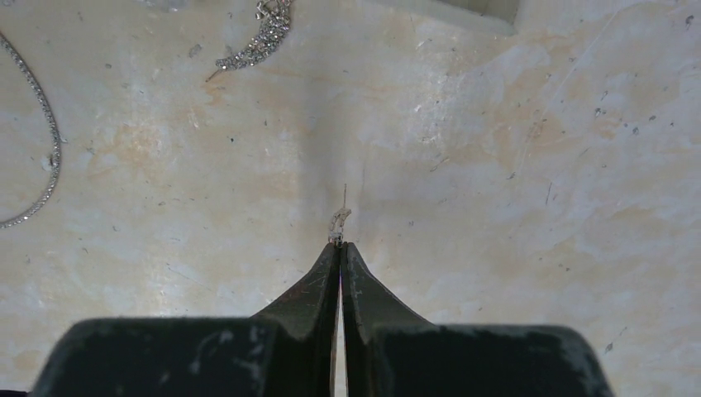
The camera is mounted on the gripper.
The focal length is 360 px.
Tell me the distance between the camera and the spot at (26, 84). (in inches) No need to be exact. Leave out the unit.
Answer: 6
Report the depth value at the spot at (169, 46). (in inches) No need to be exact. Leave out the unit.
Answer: 5
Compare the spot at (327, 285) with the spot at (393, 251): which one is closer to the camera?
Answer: spot at (327, 285)
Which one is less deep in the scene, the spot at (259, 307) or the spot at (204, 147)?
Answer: spot at (204, 147)
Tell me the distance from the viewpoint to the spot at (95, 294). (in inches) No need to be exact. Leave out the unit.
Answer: 8
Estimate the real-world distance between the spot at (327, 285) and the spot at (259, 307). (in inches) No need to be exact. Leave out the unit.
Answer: 5
